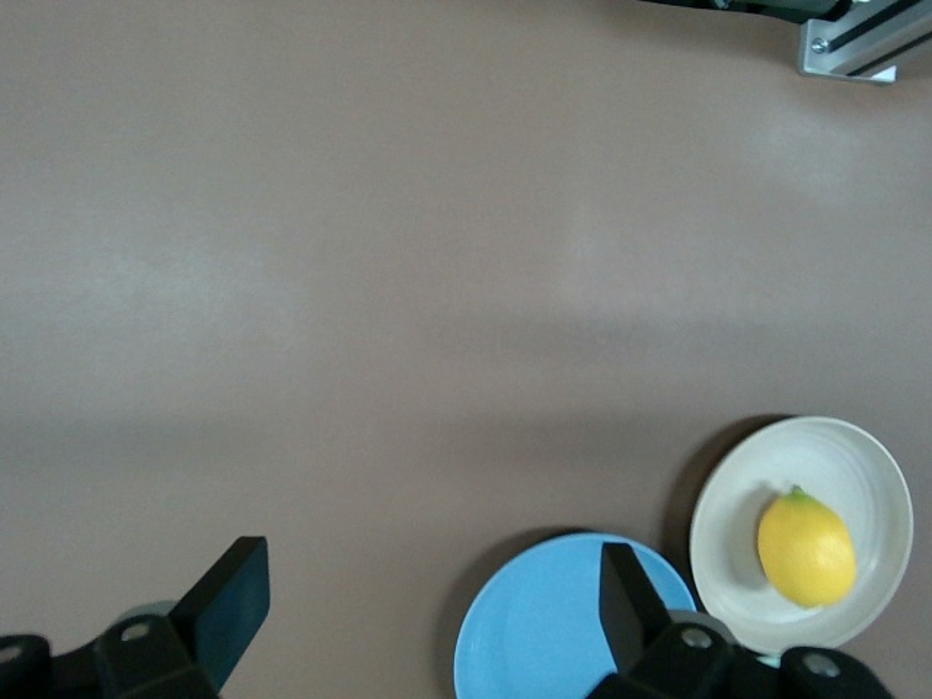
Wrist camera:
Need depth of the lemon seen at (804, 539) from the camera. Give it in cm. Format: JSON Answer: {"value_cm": 41.8}
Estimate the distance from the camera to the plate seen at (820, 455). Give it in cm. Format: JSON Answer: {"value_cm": 46.5}
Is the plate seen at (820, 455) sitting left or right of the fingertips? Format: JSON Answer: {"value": "right"}
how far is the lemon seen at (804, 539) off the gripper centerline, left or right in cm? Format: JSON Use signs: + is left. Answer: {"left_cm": -25.9}
